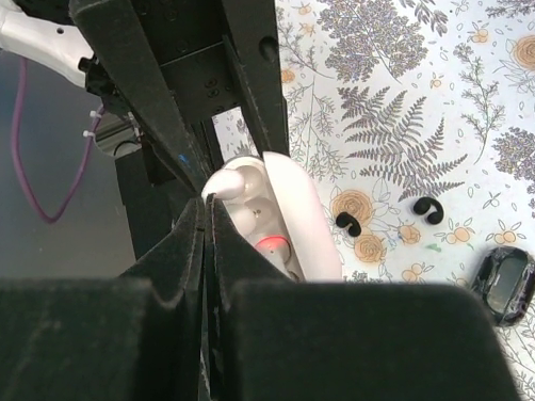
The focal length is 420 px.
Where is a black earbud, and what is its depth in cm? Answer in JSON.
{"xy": [345, 221], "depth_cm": 40.5}
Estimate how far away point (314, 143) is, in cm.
45.8
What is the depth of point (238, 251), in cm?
9.6
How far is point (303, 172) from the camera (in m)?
0.160
